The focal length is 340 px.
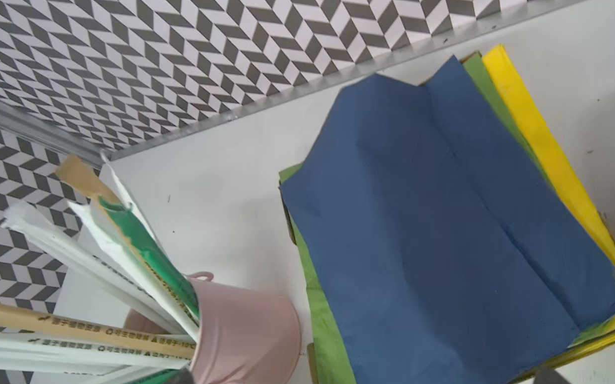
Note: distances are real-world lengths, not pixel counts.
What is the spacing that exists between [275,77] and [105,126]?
31.0cm

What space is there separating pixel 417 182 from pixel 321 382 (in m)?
0.15

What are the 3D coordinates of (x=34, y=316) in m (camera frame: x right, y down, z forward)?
(-0.169, 0.073, 0.225)

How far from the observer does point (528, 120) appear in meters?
0.22

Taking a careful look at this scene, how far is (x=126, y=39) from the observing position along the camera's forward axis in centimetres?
41.0

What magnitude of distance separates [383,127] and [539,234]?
0.11 m

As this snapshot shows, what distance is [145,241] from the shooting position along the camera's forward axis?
0.19 m

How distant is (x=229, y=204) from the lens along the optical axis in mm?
435

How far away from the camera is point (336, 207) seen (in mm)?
232

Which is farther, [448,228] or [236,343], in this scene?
[236,343]

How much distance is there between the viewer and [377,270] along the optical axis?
0.19 metres

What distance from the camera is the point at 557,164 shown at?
20.0 cm

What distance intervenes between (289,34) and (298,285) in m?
0.26

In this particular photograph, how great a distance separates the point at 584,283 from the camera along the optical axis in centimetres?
16.6

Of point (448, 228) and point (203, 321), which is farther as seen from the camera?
point (203, 321)

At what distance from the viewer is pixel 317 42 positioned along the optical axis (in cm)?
38.5

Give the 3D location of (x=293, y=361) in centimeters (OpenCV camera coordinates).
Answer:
(-1.1, 14.3, 30.3)

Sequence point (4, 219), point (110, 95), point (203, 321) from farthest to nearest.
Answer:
point (4, 219)
point (110, 95)
point (203, 321)

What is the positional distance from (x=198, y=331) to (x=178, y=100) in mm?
347

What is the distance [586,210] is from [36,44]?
0.57m

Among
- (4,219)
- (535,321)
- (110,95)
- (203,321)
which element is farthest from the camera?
(4,219)

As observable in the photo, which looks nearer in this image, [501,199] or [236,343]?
[501,199]

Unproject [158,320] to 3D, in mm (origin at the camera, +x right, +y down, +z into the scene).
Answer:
(-107, 88, 254)
